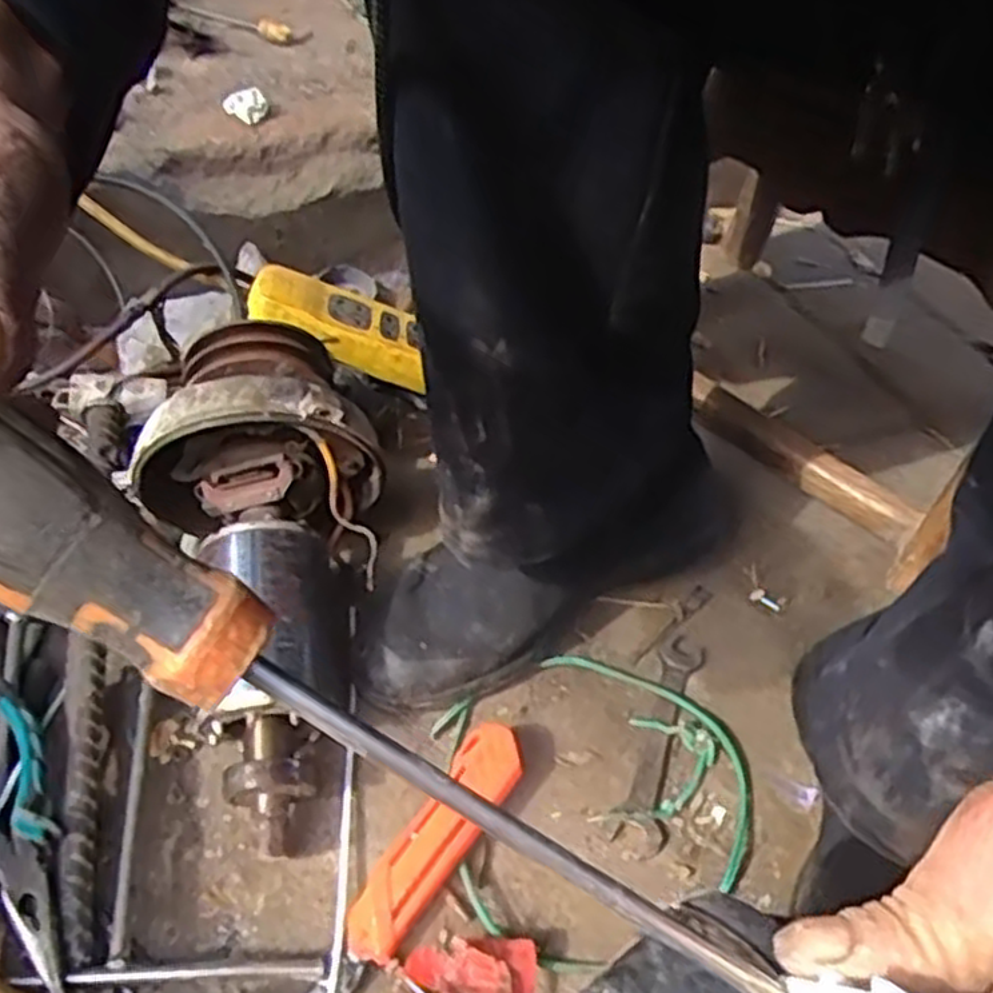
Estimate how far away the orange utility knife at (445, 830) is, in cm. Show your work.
Edge pixels: (513, 730), (351, 957)
Physical size across the line of sight ≈ 14.2 cm
Apparent size = √((513 − 351)² + (957 − 730)²) = 279 px
Focal length ≈ 920 px
Distance = focal length × physical size / apparent size = 920 × 14.2 / 279 = 46.8 cm
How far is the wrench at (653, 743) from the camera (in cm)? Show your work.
Edge pixels: (698, 644), (625, 859)
Physical size across the line of sight ≈ 12.9 cm
Apparent size = √((698 − 625)² + (859 − 644)²) = 227 px
Distance = focal length × physical size / apparent size = 920 × 12.9 / 227 = 52.3 cm
